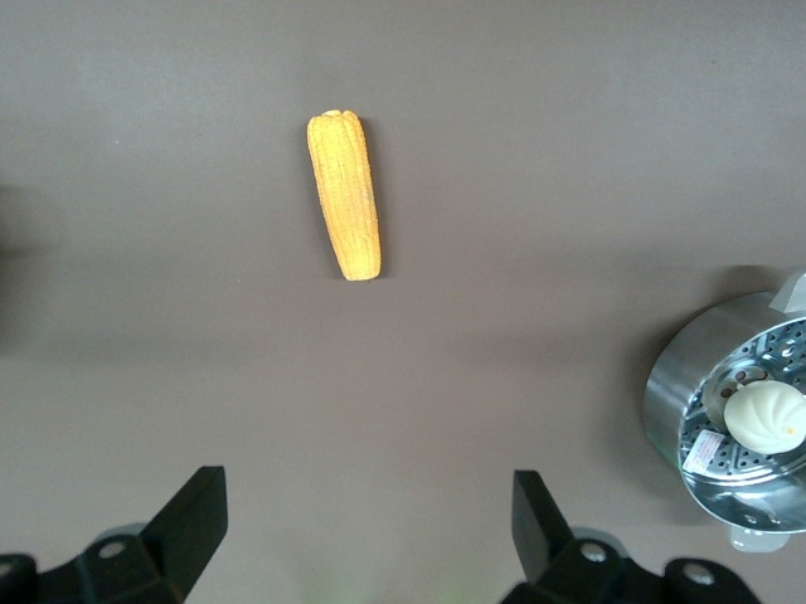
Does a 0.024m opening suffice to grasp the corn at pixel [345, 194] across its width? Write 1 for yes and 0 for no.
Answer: 0
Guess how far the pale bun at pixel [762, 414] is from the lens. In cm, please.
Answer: 50.3cm
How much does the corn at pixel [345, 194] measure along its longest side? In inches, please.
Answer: 6.0in
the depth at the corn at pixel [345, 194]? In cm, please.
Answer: 43.3cm
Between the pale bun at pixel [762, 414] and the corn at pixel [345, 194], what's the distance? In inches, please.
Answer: 18.9in
